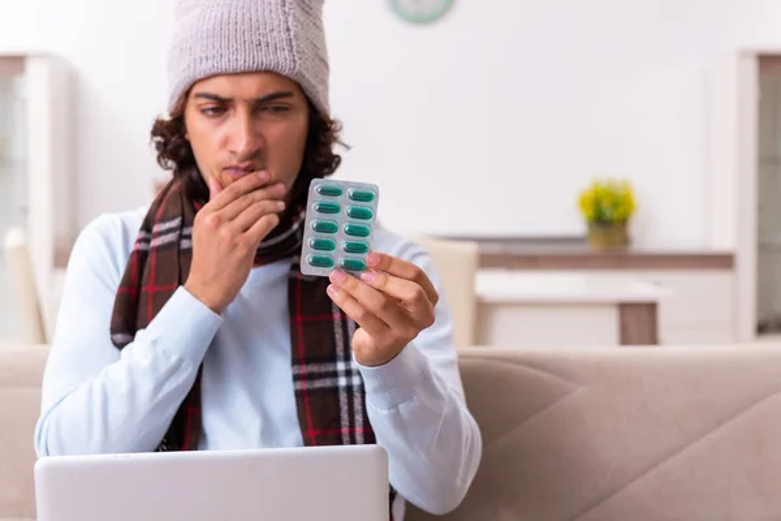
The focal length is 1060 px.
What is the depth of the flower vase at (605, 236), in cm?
435.9
